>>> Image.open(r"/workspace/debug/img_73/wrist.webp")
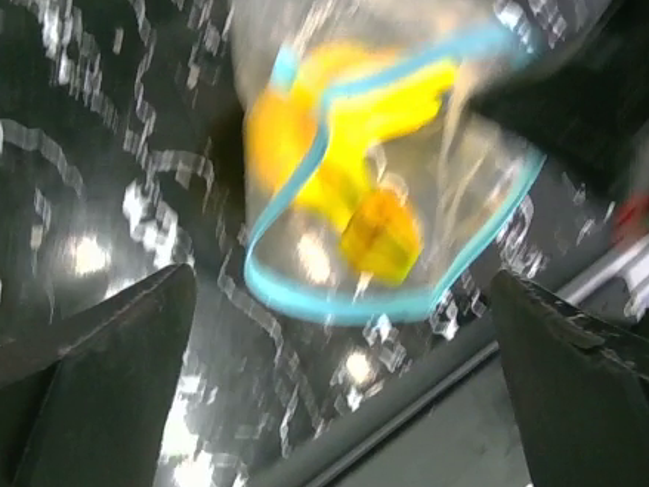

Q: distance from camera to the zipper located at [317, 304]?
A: The depth is 0.337 meters.
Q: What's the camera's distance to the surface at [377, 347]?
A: That's 0.441 meters.
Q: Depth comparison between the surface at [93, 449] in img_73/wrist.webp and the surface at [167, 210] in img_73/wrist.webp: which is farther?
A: It's the surface at [167, 210] in img_73/wrist.webp.
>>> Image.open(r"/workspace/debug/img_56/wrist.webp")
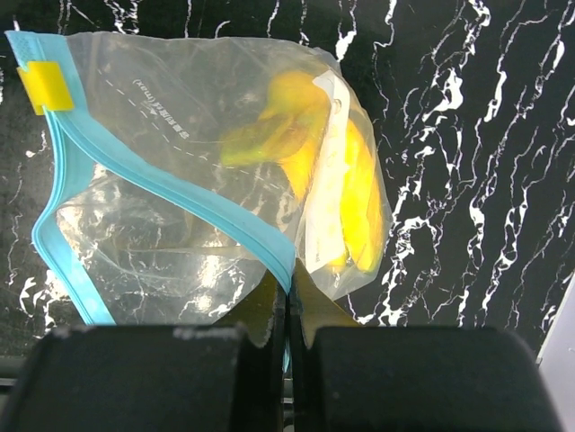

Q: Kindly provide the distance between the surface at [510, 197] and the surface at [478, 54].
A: My estimate is 0.164 meters.
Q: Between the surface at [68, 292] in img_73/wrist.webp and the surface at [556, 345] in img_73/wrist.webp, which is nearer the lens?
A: The surface at [556, 345] in img_73/wrist.webp, it seems.
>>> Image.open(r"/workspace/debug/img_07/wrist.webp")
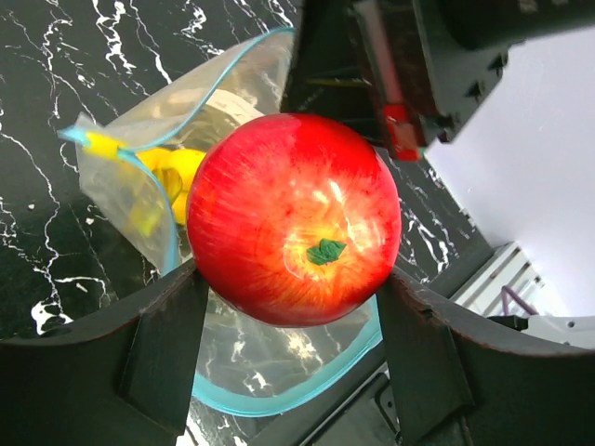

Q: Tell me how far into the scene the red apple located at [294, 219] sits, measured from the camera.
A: About 0.104 meters from the camera.
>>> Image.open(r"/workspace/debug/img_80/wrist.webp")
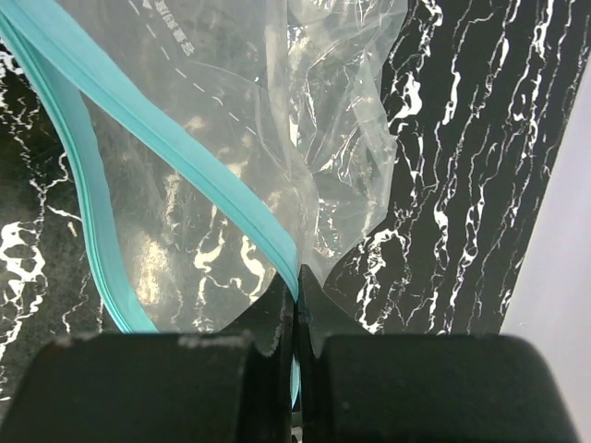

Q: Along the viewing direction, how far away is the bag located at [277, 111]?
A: That's 0.298 meters.
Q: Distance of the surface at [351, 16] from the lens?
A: Somewhere near 0.300 meters.
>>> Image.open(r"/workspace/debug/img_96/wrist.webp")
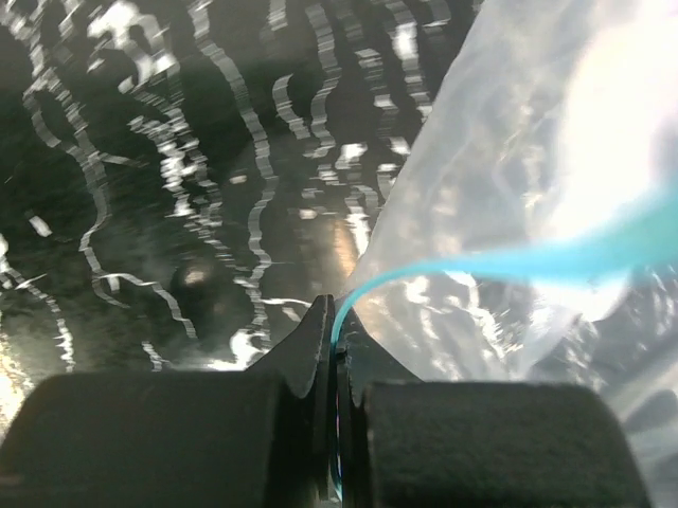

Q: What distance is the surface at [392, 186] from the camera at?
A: 0.299 meters.
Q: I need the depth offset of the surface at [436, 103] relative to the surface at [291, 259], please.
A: Roughly 0.059 meters.
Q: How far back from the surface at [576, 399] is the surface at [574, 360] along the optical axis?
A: By about 0.360 meters.
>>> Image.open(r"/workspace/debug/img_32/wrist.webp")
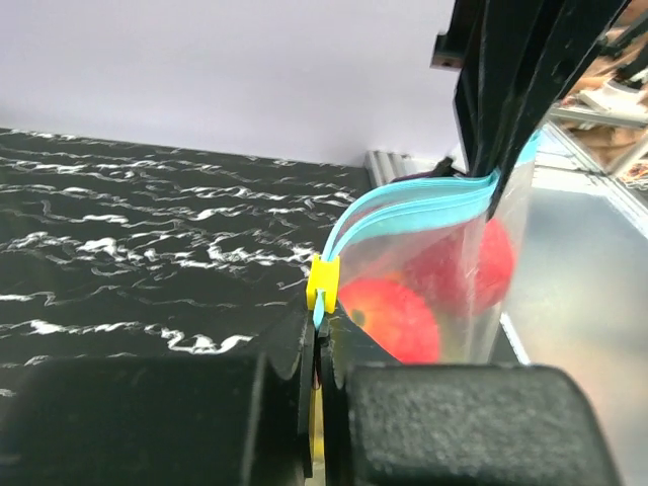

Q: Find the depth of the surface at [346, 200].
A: 0.648 meters.
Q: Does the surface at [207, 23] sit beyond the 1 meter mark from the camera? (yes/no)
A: no
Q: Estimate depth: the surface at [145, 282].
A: About 0.455 meters from the camera.
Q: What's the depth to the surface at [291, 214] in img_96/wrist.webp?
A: Around 0.262 meters.
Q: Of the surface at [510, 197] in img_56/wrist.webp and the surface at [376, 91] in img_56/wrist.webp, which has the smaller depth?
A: The surface at [376, 91] in img_56/wrist.webp is closest.
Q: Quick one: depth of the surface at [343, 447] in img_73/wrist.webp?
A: Roughly 0.424 meters from the viewpoint.
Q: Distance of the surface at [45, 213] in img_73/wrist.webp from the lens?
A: I'd estimate 0.329 meters.
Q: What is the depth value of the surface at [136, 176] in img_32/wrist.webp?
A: About 0.602 meters from the camera.
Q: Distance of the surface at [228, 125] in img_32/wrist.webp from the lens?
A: I'd say 0.727 meters.
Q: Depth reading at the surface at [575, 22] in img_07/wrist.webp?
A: Estimated at 0.083 meters.
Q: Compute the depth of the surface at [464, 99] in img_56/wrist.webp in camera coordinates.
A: The depth is 0.361 meters.
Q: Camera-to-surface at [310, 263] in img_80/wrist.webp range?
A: I'd estimate 0.352 meters.
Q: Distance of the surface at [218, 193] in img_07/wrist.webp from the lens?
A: Around 0.108 meters.
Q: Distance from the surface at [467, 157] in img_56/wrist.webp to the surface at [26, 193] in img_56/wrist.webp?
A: It's about 0.429 meters.
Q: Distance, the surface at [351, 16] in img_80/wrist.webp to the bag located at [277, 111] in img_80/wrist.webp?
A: Roughly 0.102 meters in a straight line.
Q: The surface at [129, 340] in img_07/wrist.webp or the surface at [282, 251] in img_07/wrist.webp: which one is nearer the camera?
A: That's the surface at [129, 340] in img_07/wrist.webp.
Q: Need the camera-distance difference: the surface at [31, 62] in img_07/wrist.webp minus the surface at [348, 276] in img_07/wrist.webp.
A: That's about 0.270 meters.
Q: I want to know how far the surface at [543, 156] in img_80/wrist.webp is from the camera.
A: The camera is 0.456 meters from the surface at [543, 156] in img_80/wrist.webp.
